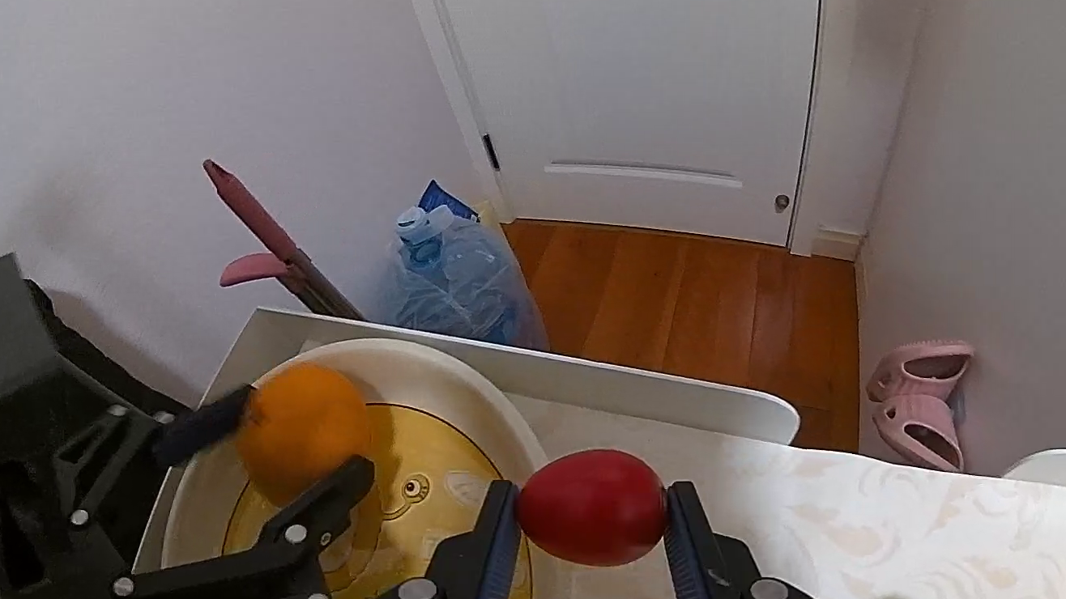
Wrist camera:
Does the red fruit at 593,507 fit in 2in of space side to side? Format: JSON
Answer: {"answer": true}
